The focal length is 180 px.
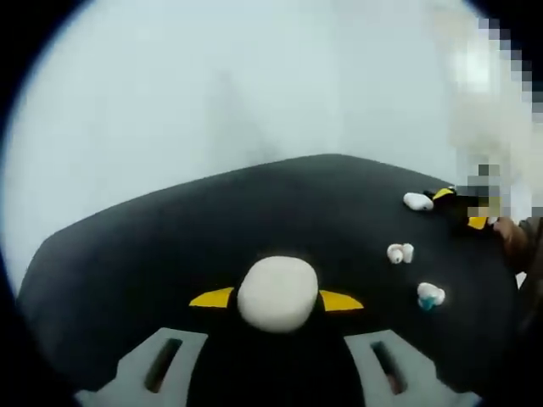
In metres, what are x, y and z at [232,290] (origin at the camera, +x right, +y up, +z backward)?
(-0.028, -0.051, -0.103)

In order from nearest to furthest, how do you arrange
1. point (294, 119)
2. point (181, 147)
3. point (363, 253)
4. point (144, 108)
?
point (363, 253), point (144, 108), point (181, 147), point (294, 119)

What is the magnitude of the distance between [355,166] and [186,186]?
47.7 centimetres

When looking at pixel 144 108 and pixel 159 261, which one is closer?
pixel 159 261

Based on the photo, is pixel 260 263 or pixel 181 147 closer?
pixel 260 263

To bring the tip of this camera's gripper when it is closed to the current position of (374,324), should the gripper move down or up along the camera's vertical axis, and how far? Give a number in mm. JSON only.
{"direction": "down", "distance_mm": 26}

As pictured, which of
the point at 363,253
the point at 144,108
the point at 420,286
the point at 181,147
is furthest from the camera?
the point at 181,147

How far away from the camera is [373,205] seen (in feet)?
0.835

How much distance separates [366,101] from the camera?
0.611 meters

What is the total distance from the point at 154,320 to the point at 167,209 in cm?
20.3

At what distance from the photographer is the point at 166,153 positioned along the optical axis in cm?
35.5

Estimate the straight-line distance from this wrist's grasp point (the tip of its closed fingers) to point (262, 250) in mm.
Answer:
47

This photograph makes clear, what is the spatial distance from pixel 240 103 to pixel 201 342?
522 millimetres

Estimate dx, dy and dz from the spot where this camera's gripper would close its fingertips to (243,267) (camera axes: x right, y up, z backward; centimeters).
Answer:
(-2.7, 0.0, -2.3)

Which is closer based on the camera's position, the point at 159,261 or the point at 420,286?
the point at 420,286

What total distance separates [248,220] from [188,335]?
17.2 centimetres

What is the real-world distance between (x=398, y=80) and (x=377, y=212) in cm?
67.1

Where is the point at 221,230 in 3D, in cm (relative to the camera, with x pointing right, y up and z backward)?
(-6.4, -2.5, -20.2)

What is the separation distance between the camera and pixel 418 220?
0.205 meters

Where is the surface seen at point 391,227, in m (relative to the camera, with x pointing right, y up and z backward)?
(0.146, -0.024, -0.196)

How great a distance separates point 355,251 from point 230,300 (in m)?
0.126

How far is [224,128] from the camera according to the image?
0.435m

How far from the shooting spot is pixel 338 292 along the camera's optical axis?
119 mm

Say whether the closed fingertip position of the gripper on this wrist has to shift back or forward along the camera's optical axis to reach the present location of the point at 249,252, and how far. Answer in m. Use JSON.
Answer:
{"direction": "forward", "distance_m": 0.041}

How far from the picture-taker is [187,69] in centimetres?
29.7

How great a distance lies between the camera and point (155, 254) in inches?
6.09

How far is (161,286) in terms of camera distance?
0.388ft
